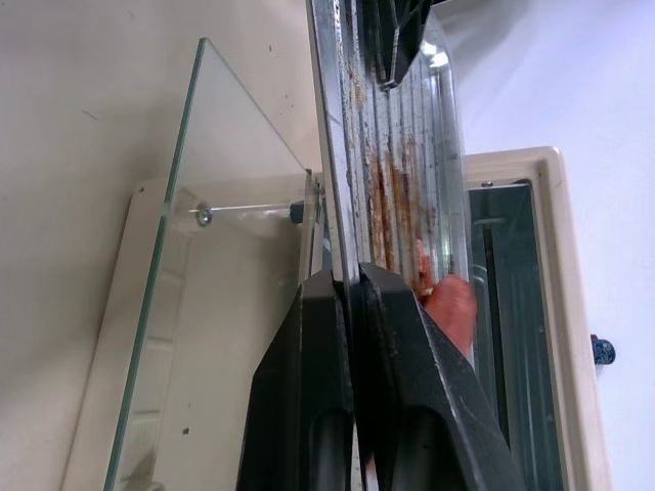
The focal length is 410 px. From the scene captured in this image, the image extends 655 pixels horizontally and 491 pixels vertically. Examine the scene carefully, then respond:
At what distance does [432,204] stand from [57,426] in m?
0.16

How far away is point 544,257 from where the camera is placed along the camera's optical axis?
226 millimetres

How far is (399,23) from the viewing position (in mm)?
130

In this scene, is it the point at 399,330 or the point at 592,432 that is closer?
the point at 399,330

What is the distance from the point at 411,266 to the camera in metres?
0.15

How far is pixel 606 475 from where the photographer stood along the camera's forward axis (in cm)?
18.8

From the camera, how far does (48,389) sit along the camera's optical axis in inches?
5.28

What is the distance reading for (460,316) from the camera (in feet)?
0.43

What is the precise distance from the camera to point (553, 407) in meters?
0.21

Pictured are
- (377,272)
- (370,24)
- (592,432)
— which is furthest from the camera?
(592,432)

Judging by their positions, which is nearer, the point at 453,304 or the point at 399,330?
the point at 399,330

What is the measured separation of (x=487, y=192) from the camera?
26.1 centimetres

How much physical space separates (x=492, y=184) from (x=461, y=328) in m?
0.16

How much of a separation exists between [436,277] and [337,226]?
10.3 centimetres

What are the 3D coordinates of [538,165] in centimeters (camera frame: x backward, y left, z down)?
(-23.8, -12.9, -4.8)

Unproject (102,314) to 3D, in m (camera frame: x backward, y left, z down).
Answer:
(-0.158, 0.087, 0.027)

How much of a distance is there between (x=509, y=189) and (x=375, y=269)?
0.664 ft

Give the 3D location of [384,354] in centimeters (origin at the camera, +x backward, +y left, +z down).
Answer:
(-6.4, -1.0, 1.7)

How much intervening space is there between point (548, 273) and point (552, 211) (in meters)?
0.04

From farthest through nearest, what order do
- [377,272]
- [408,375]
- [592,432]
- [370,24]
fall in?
1. [592,432]
2. [370,24]
3. [377,272]
4. [408,375]

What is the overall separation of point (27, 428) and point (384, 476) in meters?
0.12

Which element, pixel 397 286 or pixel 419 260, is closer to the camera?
pixel 397 286

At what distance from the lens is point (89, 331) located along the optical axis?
15.1 cm
